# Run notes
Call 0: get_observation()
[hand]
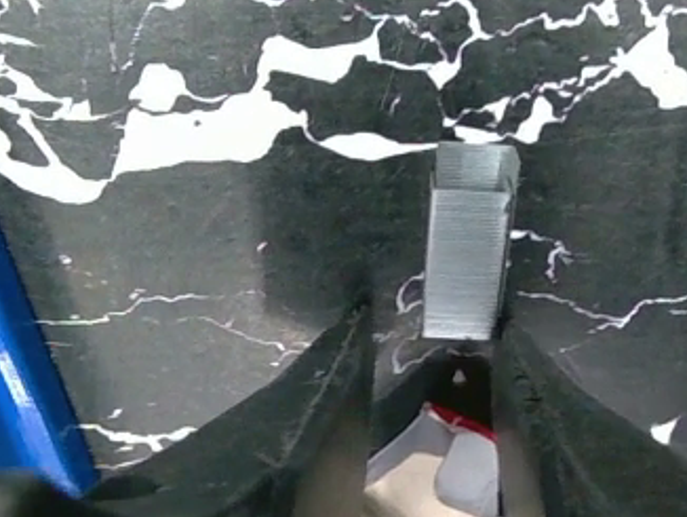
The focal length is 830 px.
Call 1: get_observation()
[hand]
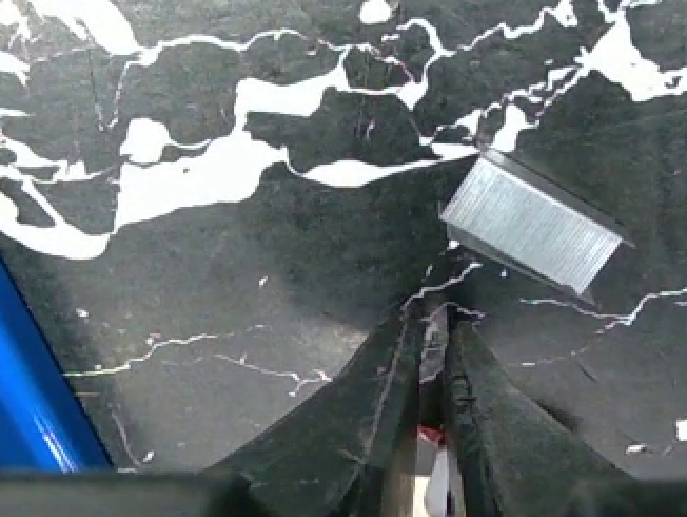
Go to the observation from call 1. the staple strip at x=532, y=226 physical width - 16 mm
